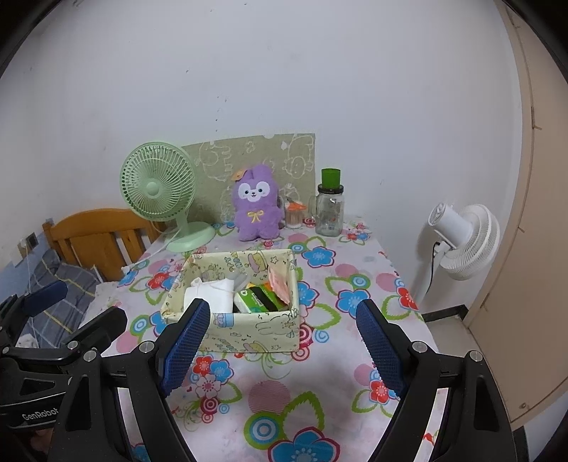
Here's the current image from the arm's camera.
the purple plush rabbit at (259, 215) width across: 126 mm
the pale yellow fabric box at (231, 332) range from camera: 274 mm
